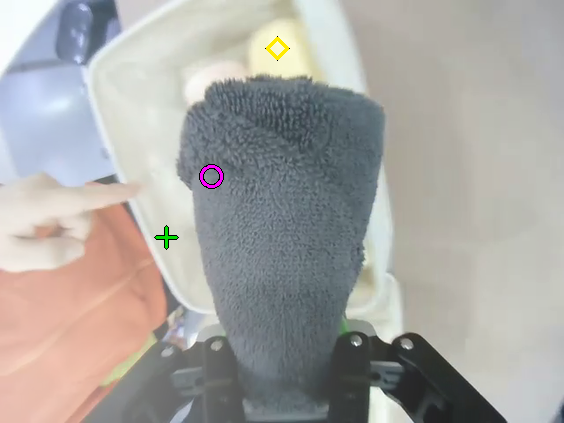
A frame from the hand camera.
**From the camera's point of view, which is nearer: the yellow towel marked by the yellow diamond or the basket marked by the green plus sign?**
the yellow towel

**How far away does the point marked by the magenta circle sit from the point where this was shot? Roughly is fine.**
About 9 centimetres.

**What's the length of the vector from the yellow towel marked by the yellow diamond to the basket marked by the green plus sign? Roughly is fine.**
Somewhere around 22 centimetres.

